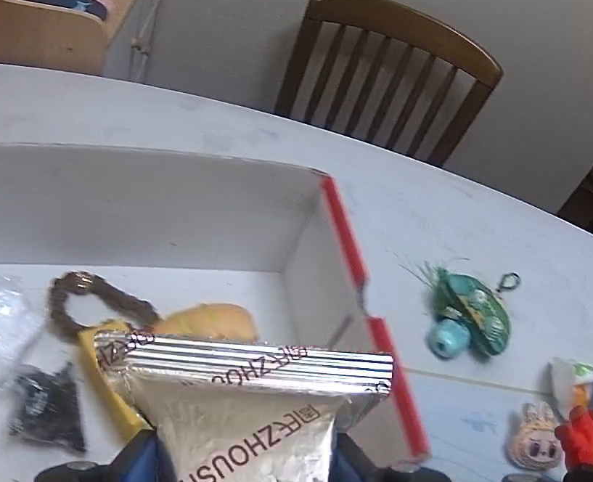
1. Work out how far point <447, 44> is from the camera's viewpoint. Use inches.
It's 41.9 inches away.
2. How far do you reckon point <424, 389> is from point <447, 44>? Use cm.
approx 87.2 centimetres
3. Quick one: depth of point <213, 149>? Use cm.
The camera is 52.9 centimetres from point <213, 149>.
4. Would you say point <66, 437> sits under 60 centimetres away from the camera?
Yes
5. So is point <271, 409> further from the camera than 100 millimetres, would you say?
Yes
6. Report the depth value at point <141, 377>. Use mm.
143 millimetres or so.
